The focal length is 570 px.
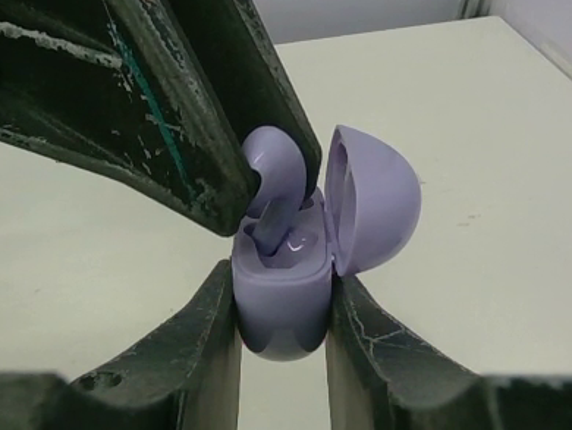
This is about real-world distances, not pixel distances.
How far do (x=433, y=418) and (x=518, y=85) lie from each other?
27.73 inches

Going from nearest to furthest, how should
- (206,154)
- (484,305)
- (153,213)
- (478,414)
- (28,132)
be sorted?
(478,414) → (206,154) → (28,132) → (484,305) → (153,213)

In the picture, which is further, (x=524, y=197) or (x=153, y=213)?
(x=524, y=197)

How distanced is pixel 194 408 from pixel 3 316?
1.399ft

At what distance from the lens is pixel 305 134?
0.380 ft

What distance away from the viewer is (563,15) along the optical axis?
2.247 feet

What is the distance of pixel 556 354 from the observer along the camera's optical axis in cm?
43.1

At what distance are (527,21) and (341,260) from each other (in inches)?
29.59

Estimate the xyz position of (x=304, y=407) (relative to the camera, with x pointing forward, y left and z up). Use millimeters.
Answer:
(396, -13, -132)

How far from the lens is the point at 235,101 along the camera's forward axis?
0.385ft

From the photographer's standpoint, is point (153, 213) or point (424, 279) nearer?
point (424, 279)

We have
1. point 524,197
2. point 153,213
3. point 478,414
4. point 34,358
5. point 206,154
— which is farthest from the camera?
point 524,197

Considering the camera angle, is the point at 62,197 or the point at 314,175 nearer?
the point at 314,175

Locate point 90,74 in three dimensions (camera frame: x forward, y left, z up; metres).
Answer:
(0.110, 0.038, 0.027)

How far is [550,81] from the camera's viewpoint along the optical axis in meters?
0.681

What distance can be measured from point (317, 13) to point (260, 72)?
69.8 centimetres

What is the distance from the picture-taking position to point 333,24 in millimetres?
786

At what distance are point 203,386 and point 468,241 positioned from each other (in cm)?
46.4

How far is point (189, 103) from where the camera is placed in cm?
9.9

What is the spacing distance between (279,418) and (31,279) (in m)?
0.229

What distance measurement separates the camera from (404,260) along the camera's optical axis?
1.597 feet

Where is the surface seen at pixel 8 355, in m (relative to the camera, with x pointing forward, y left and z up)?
(0.415, 0.201, -0.102)

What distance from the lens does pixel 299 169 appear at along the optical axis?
0.368 ft
